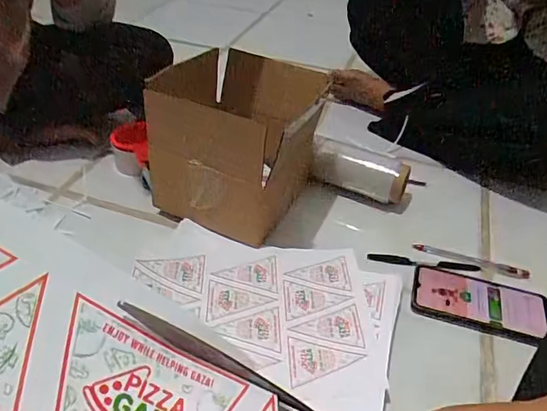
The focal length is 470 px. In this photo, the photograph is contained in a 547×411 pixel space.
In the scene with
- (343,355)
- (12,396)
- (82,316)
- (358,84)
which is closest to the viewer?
(12,396)

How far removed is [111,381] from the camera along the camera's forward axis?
13.4cm

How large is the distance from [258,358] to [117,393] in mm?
391

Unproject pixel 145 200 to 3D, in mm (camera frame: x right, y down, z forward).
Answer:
(-189, -7, 692)

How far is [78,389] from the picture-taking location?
0.127 meters

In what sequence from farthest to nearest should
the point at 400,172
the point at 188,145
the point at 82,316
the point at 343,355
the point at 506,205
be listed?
the point at 506,205 → the point at 400,172 → the point at 188,145 → the point at 343,355 → the point at 82,316

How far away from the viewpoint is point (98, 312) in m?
0.142

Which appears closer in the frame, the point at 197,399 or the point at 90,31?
the point at 197,399

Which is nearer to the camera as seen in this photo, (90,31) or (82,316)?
(82,316)

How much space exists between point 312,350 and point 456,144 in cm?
61.4

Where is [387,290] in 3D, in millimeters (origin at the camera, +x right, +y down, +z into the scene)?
(142, 106, 579)

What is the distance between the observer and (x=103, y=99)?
79.7 cm

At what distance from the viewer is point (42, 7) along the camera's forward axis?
0.707 metres

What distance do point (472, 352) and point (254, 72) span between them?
0.473m

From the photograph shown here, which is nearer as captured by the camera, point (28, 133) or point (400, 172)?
point (400, 172)

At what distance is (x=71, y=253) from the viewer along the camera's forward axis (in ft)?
2.032

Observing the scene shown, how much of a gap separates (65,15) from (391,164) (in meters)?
0.553

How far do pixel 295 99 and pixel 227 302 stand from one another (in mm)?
318

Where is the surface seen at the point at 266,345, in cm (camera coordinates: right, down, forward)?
(-0.8, 15.5, 51.5)

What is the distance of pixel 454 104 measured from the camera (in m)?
0.876

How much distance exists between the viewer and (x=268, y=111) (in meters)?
0.728

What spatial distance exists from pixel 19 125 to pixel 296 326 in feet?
1.842

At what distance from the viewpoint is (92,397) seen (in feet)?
0.422
